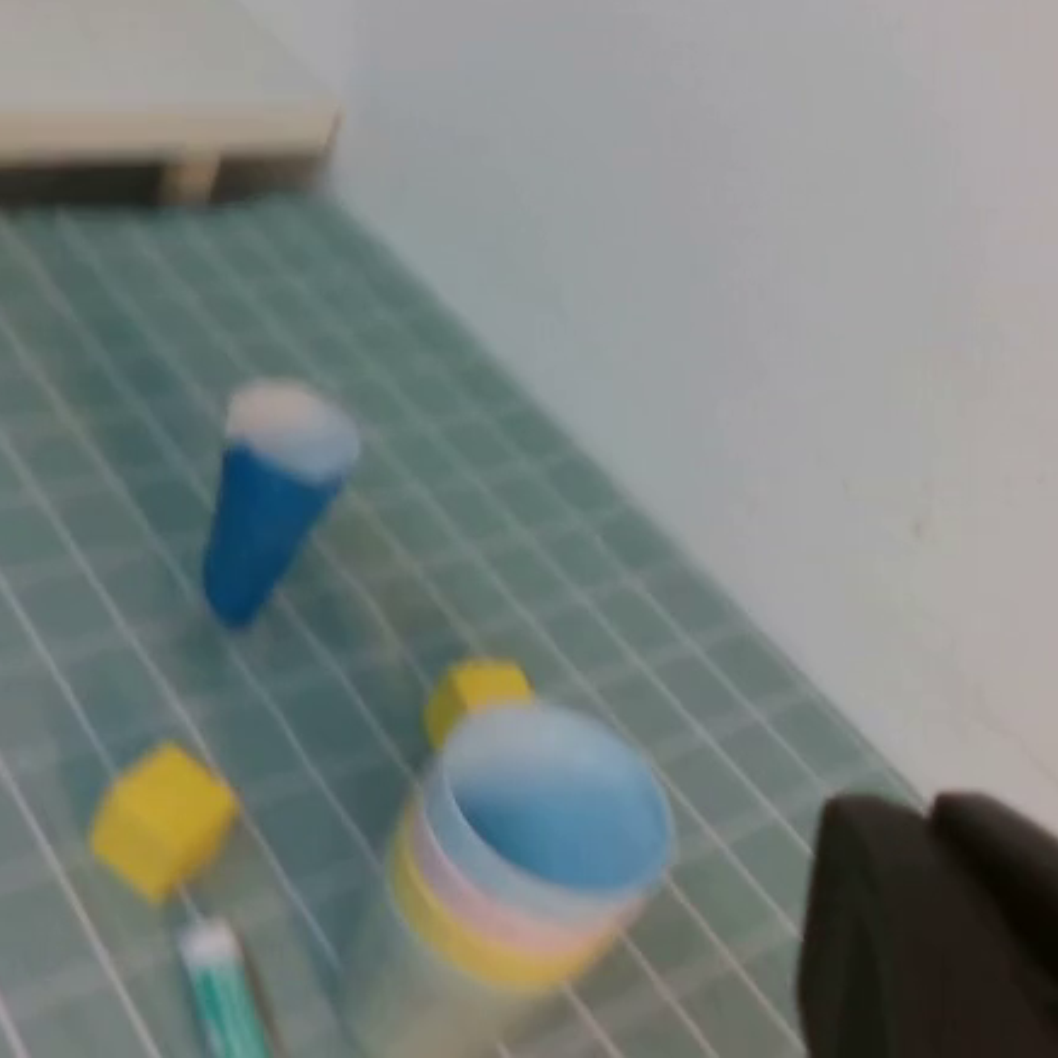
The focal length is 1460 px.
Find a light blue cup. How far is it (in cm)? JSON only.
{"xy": [548, 814], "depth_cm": 49.4}
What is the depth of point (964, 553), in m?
0.645
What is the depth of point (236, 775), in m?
0.573
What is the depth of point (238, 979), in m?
0.502
